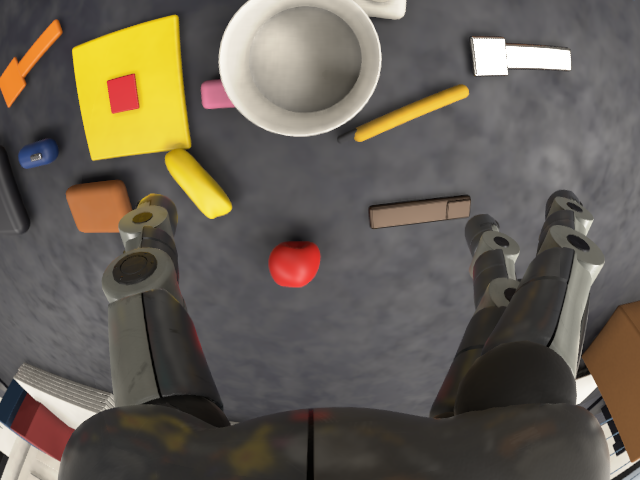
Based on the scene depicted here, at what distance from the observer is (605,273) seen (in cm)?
35.7

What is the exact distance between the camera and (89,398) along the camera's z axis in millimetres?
569

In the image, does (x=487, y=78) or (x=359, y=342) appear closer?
(x=487, y=78)

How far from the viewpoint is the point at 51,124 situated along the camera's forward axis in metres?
0.242

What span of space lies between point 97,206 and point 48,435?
1.042 meters

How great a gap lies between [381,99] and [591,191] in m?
0.302

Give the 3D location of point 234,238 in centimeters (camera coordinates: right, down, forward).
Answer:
(-9.4, -0.2, 32.7)

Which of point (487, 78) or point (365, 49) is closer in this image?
point (365, 49)

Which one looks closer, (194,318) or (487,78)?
(487,78)

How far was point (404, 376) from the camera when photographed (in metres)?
0.481

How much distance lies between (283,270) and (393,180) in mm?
137

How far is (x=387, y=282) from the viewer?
1.178 feet

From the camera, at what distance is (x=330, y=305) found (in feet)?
1.251

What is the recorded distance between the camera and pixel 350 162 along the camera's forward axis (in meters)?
0.278

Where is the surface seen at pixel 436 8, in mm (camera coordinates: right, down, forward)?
(99, -196, 195)

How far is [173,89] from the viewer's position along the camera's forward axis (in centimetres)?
23.0

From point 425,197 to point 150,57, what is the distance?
29.8 cm

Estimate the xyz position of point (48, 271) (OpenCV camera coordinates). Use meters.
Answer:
(-0.453, 0.053, 0.368)

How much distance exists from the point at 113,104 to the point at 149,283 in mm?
247

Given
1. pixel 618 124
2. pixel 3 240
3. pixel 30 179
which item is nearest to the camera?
pixel 618 124

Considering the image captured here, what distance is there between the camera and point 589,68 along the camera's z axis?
0.656 feet

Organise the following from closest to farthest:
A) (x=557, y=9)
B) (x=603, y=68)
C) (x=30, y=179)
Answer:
(x=557, y=9)
(x=603, y=68)
(x=30, y=179)

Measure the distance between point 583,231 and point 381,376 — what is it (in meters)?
0.453
